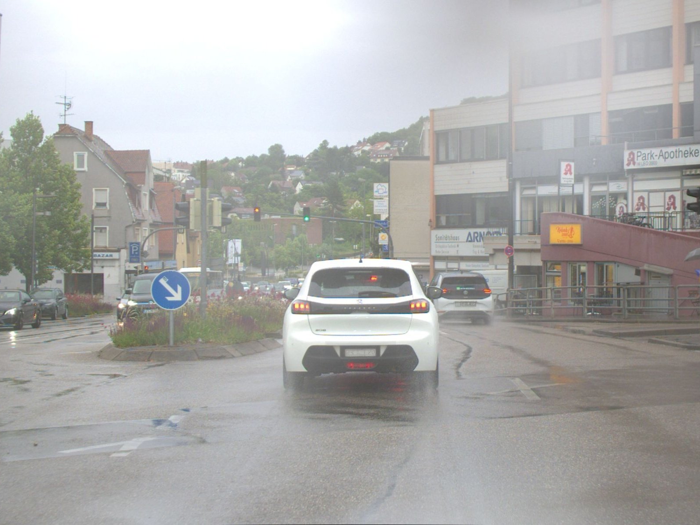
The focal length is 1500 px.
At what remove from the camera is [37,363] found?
854 inches

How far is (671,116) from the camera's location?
235 ft

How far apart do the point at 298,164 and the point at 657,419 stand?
10.1 m

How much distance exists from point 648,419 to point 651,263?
1436 inches

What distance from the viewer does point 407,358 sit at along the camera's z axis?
50.0ft

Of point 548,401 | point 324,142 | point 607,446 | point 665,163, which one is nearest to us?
point 607,446

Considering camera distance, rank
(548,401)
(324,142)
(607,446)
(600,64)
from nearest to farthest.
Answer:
1. (607,446)
2. (548,401)
3. (324,142)
4. (600,64)

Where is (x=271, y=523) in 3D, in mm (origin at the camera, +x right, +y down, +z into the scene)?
(-432, 1436, 8302)

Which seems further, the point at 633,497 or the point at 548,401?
the point at 548,401

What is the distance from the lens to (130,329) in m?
24.4

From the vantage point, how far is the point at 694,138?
6183 cm

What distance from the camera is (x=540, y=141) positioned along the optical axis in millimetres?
79622

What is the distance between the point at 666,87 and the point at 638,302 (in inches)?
1159

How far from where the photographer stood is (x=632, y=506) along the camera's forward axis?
8856 mm

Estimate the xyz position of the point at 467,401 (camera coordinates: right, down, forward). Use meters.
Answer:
(1.18, 1.39, 15.08)

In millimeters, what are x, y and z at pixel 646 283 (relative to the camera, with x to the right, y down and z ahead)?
(9663, 674, 48953)

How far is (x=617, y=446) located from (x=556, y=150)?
58.6 meters

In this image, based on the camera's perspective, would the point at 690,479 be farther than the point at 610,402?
No

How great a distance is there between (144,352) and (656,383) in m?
8.21

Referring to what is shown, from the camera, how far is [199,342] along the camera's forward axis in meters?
22.7

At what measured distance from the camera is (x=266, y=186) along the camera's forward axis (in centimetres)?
2255

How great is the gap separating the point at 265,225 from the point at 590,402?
857 cm

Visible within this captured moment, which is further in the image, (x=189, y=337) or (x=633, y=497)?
(x=189, y=337)
